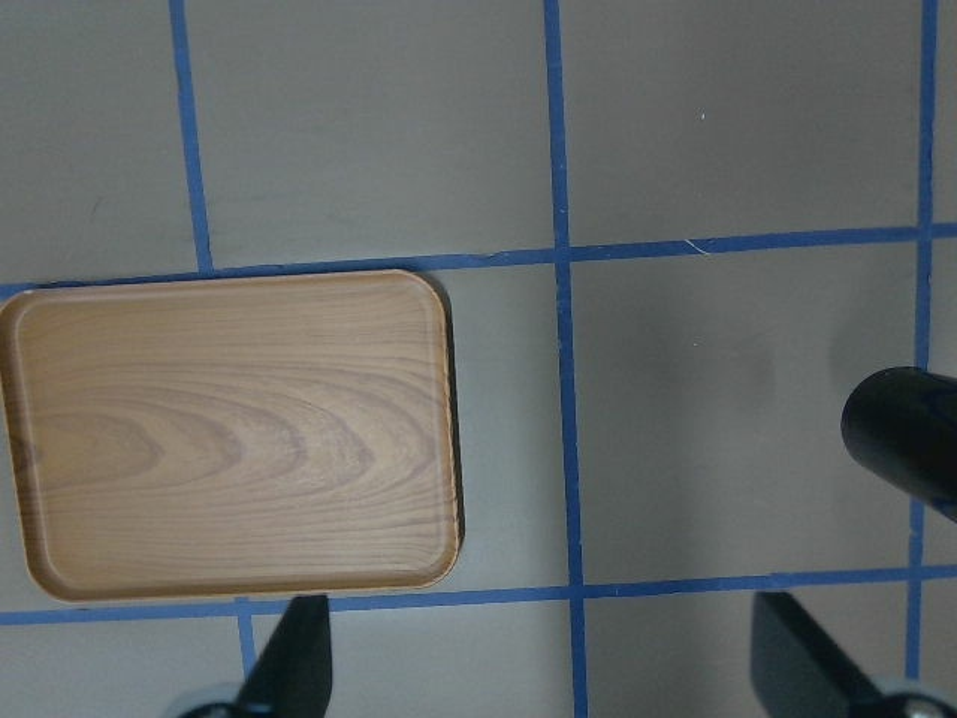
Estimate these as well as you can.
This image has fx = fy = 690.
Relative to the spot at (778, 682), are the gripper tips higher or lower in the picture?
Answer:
higher
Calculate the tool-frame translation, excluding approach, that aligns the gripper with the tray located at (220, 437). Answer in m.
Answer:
0.199 metres left, then 0.033 metres down
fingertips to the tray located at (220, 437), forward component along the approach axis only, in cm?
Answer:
about 32.5 centimetres
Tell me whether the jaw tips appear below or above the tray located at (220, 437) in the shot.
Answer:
below
